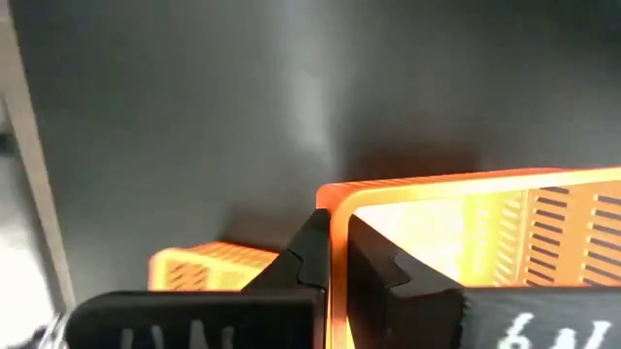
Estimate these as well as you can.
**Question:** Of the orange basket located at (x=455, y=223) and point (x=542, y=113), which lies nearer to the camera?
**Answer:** orange basket located at (x=455, y=223)

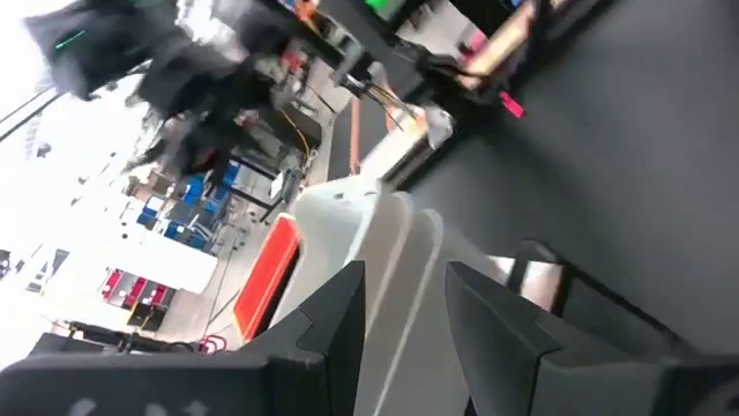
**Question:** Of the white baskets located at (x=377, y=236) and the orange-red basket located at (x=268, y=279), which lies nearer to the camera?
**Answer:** white baskets

